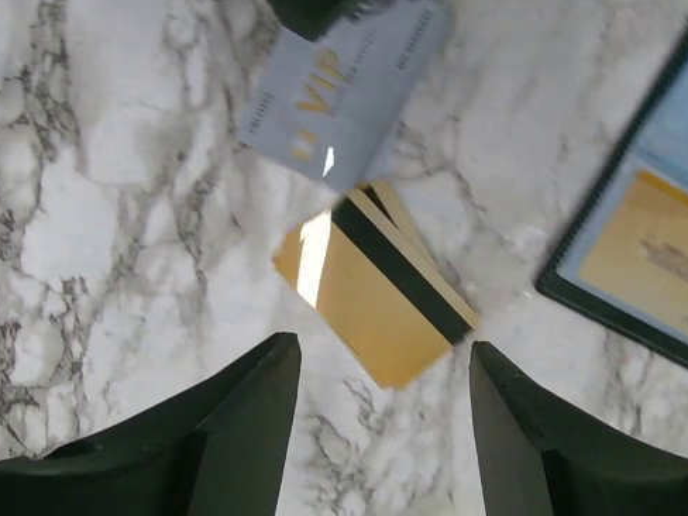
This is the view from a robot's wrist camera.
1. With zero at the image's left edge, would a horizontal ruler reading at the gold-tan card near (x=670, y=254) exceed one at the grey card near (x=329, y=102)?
yes
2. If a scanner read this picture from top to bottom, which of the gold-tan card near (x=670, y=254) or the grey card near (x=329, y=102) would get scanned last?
the gold-tan card
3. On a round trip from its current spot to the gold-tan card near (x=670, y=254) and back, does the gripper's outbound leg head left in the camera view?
no
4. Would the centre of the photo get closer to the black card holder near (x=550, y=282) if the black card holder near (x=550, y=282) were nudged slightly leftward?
yes
